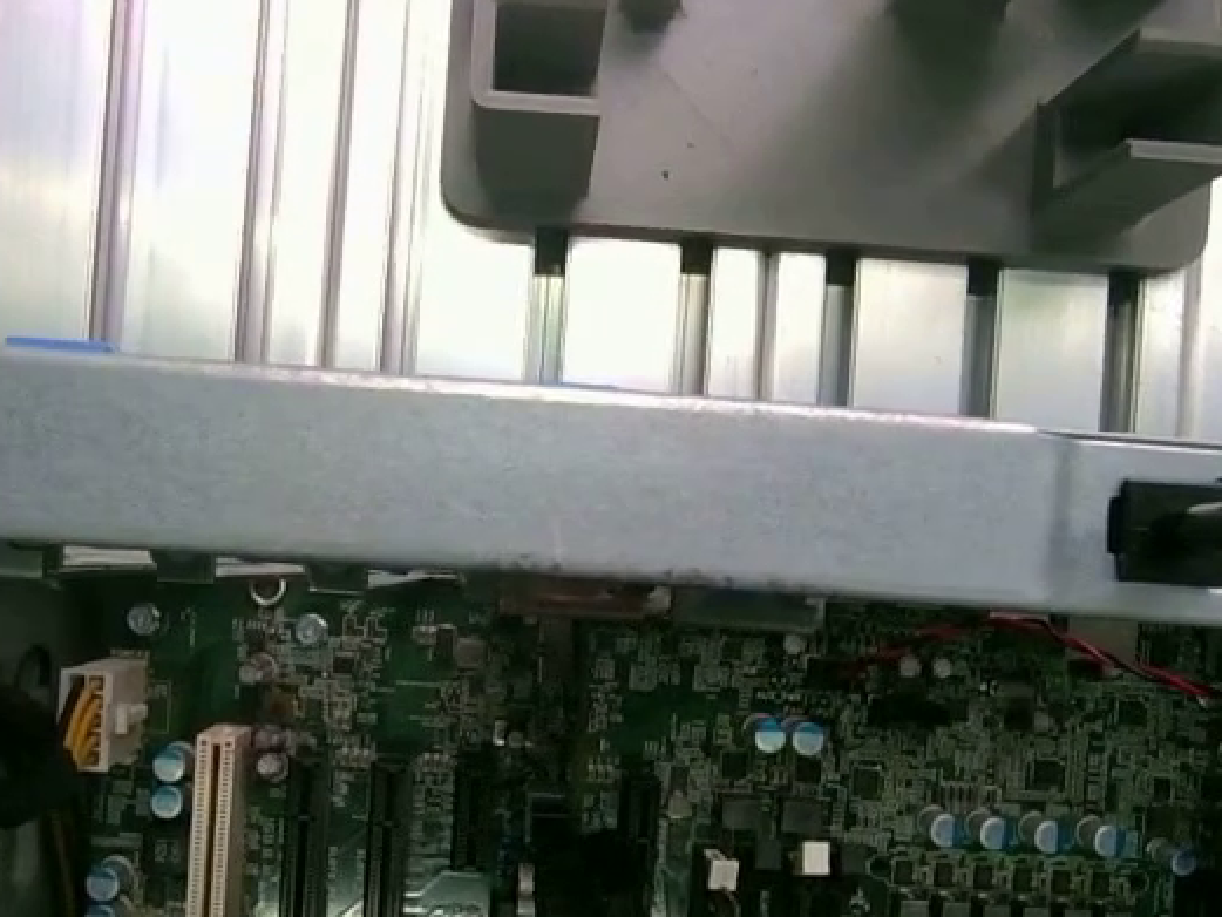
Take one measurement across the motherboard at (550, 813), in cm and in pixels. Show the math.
Real size ≈ 28.3 cm
Endpoints: (91, 804), (1210, 826)
Apparent size = √((1210 - 91)² + (826 - 804)²) = 1119 px
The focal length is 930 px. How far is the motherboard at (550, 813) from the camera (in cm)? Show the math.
Depth = focal length × real size / apparent size = 930 × 28.3 / 1119 = 23.5 cm
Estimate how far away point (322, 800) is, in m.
0.228
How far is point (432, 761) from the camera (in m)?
0.230
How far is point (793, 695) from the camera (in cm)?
23.1
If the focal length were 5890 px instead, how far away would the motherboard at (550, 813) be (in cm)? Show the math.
Depth = focal length × real size / apparent size = 5890 × 28.3 / 1119 = 149.0 cm
